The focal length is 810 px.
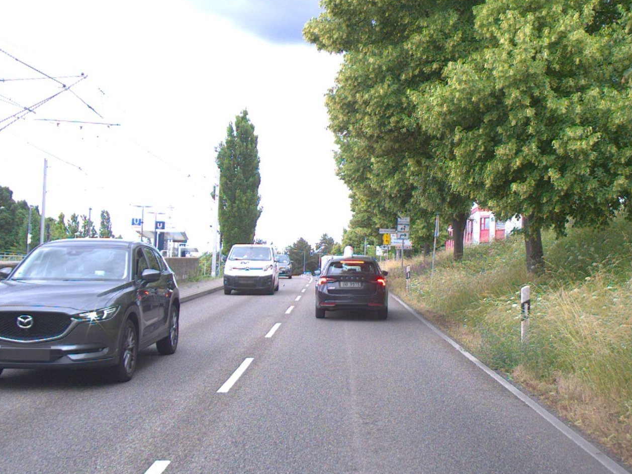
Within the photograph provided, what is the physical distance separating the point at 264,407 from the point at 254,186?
56.1 m

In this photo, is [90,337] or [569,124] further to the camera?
[569,124]

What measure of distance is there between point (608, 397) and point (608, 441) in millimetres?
1943

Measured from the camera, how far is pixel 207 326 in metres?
17.4

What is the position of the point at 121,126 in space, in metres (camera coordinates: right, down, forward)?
(-6.72, -3.65, 28.71)

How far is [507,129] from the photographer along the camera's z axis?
15345 mm

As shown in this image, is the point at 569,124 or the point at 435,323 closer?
the point at 569,124

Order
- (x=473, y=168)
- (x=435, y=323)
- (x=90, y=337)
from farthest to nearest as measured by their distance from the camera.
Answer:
(x=435, y=323), (x=473, y=168), (x=90, y=337)

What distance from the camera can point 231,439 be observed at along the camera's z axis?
6.80m

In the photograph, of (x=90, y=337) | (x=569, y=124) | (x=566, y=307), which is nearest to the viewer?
(x=90, y=337)

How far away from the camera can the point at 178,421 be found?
756 cm

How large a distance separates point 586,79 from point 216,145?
166 ft

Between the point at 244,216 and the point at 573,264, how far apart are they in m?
46.3

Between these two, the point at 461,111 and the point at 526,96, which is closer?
the point at 526,96

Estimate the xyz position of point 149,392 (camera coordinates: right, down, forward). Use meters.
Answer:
(-1.86, 1.65, 9.15)

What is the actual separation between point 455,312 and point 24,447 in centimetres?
1548

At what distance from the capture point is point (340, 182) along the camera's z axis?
35603mm

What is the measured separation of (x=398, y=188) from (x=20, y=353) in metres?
23.3

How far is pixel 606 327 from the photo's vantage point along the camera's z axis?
30.5ft

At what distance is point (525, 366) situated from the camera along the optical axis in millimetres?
10702

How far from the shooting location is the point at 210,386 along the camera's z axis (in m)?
9.51

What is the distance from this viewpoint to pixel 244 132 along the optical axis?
63.8m

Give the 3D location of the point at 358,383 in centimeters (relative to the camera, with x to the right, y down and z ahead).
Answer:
(51, 168, 975)
